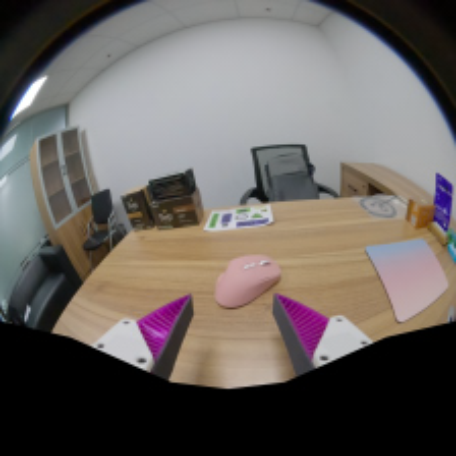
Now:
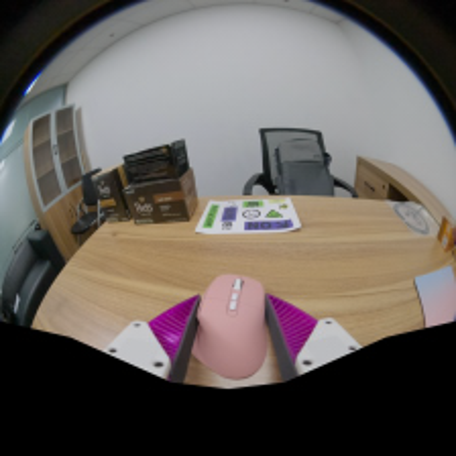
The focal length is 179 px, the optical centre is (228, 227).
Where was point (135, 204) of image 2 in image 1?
[159, 215]
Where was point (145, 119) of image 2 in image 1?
[149, 142]
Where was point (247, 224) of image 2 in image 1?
[238, 223]
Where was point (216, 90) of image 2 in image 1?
[211, 114]
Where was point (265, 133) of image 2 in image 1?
[256, 151]
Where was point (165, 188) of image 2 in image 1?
[182, 202]
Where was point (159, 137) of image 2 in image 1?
[163, 159]
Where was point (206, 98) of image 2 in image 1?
[203, 122]
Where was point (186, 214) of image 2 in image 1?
[196, 220]
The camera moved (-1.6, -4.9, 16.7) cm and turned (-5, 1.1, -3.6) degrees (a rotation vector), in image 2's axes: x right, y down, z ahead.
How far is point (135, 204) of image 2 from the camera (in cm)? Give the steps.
In image 1: (159, 215)
Lens distortion: too large to triangulate
Estimated depth: about 36.5 cm
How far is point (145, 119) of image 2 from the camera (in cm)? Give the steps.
In image 1: (149, 142)
Lens distortion: too large to triangulate
Estimated depth: about 134.7 cm
